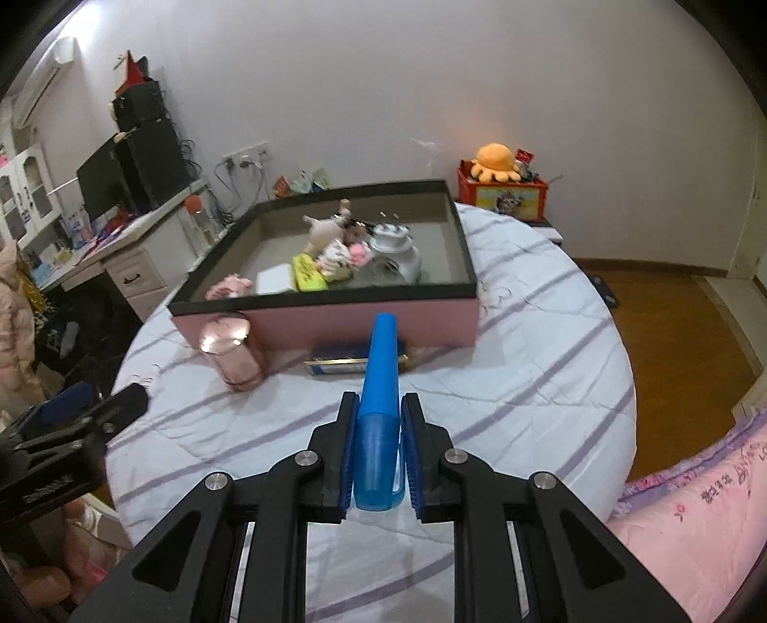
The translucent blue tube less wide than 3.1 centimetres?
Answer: Yes
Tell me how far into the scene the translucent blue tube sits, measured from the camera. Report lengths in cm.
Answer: 9.0 centimetres
